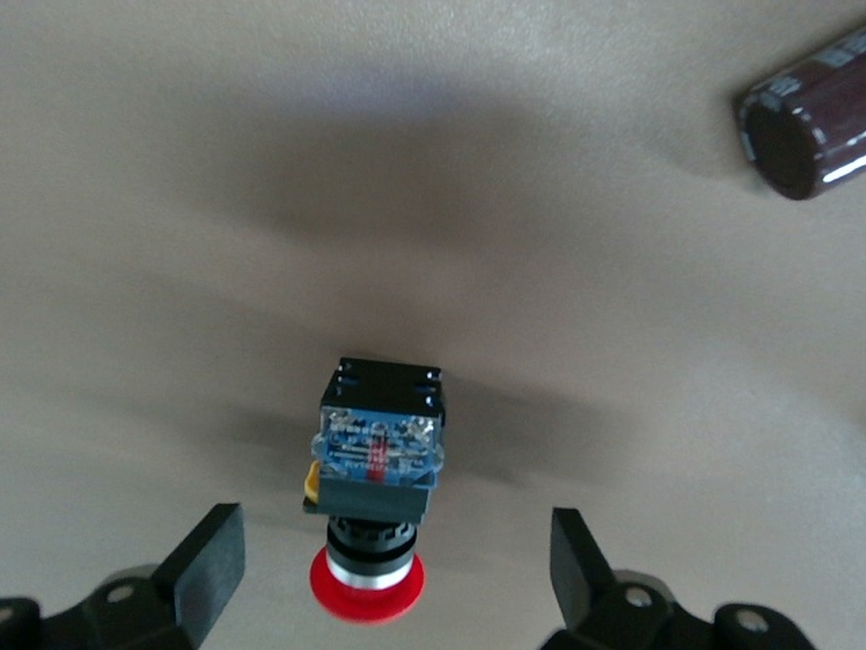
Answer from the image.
The displacement from the fingertips to the dark cylindrical capacitor at <801, 121> in the end-effector frame is 9.0 cm right, 11.0 cm up and 3.9 cm back.
